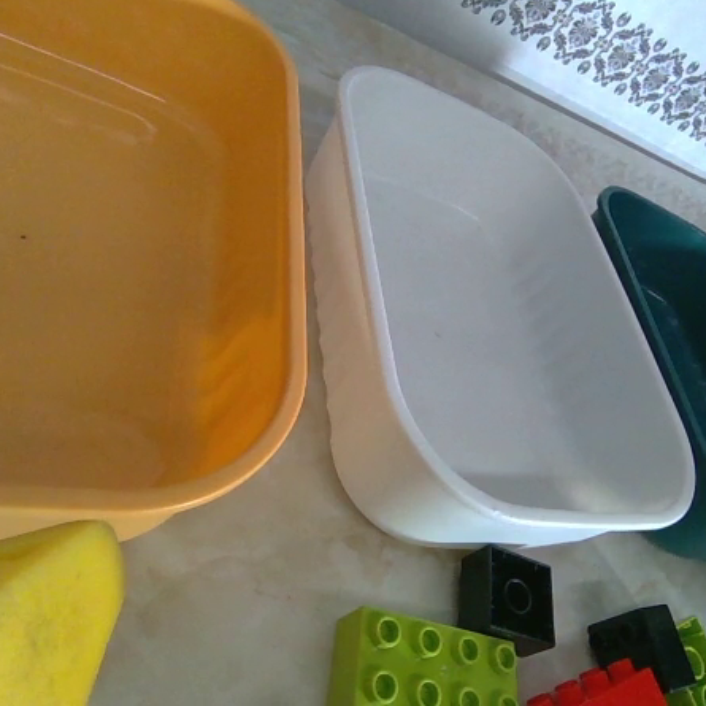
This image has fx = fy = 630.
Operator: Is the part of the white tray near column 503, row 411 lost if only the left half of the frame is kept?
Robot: yes
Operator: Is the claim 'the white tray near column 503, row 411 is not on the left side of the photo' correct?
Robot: yes
